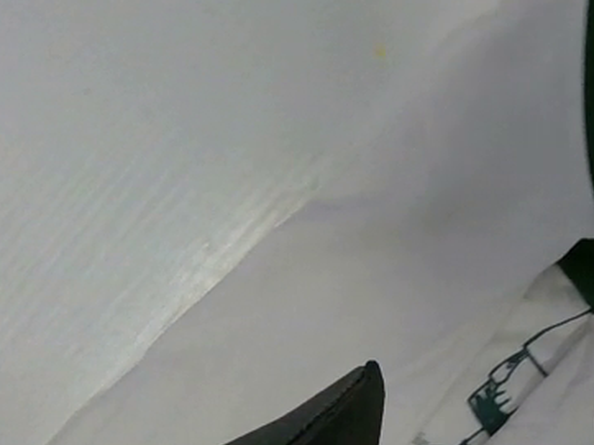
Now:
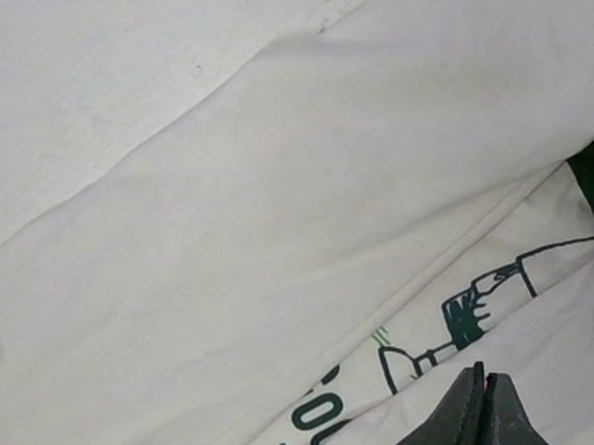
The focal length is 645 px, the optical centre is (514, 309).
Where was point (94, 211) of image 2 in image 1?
[138, 391]
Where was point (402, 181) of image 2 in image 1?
[418, 307]
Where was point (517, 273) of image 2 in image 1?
[526, 358]
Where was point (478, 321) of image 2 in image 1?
[500, 406]
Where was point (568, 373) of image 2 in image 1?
[587, 432]
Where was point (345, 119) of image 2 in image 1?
[356, 264]
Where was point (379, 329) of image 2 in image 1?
[418, 434]
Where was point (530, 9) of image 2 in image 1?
[500, 141]
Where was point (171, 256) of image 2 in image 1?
[219, 415]
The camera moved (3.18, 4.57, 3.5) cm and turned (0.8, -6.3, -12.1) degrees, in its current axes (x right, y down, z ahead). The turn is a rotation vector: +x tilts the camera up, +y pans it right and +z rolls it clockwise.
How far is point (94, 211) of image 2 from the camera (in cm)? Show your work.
In image 1: (138, 391)
Lens distortion: too large to triangulate
Estimated depth ≈ 24.7 cm
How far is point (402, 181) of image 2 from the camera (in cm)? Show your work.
In image 1: (418, 307)
Lens distortion: small
Without the rotation = (418, 307) rotated by (-0.8, 6.3, 12.1) degrees = (491, 303)
Shift in y = 303 - 181 = 122 px
Pixels from centre = 303 - 309 = -6 px
Depth = (focal length × move down - pixels from centre × move ahead) / shift = (645 × 4.57 - (-6) × 3.5) / 122 = (2947.65 - (-21)) / 122 = 2968.65 / 122 = 24.3 cm
